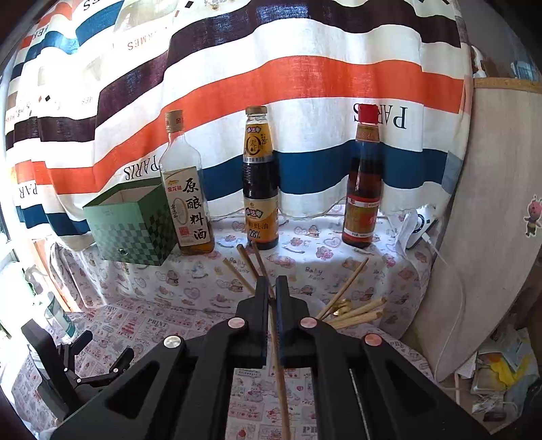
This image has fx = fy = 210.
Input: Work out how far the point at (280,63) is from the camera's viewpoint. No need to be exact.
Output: About 22 cm
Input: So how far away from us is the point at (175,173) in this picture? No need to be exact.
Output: About 29 cm
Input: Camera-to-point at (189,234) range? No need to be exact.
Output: About 35 cm
